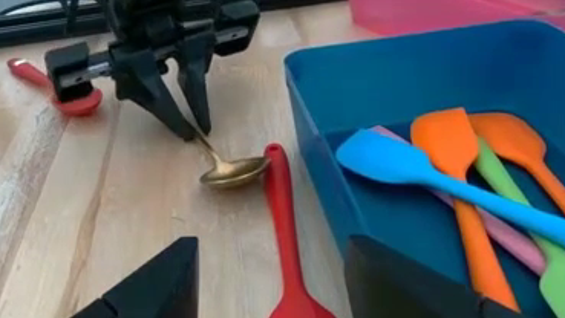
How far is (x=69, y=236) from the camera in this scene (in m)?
0.305

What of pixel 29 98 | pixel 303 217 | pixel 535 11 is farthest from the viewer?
pixel 535 11

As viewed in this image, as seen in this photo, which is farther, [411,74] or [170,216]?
[411,74]

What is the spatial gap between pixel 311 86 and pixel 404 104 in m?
0.074

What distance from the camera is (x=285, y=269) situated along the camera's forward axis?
0.895ft

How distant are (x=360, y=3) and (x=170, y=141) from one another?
281mm

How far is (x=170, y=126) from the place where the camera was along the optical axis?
0.384m

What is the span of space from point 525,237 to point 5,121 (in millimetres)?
425

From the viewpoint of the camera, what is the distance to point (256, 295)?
10.30 inches

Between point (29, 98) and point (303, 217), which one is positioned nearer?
point (303, 217)

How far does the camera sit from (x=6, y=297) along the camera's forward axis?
0.264 meters

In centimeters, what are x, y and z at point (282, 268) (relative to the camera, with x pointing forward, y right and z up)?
(27.4, -0.1, -6.1)

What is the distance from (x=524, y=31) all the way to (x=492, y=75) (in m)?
0.036

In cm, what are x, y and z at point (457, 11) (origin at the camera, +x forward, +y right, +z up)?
(44.1, 14.4, 12.4)

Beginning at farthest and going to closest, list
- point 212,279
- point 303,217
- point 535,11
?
point 535,11 → point 303,217 → point 212,279

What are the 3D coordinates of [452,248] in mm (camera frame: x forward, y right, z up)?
(283, 92, -49)

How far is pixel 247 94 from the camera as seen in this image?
45.3 centimetres

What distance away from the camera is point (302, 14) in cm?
62.2

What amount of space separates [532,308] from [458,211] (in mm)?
63

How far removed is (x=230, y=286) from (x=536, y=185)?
0.198 m

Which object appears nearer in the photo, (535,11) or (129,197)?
(129,197)

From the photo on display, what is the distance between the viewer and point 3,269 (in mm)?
282

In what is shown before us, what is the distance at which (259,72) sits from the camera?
0.492 metres
